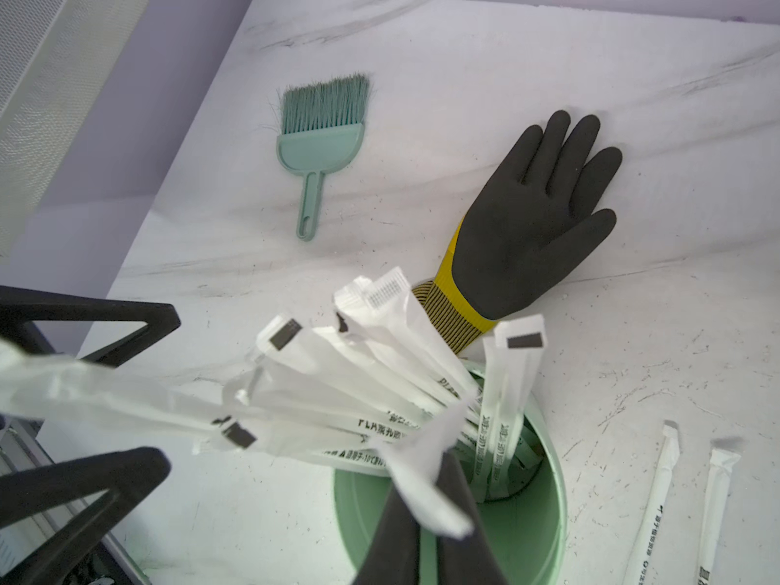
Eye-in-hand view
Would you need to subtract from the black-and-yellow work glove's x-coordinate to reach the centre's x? Yes
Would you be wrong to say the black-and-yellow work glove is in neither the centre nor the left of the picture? No
